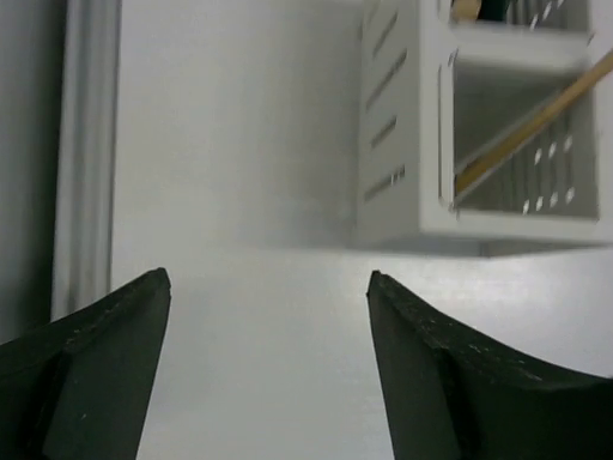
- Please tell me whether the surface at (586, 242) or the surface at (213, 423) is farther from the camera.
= surface at (213, 423)
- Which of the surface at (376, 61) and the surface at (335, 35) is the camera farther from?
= surface at (335, 35)
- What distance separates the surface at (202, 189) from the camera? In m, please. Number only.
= 0.328
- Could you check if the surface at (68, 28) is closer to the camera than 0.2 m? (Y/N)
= N
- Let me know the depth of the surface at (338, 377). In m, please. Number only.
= 0.326
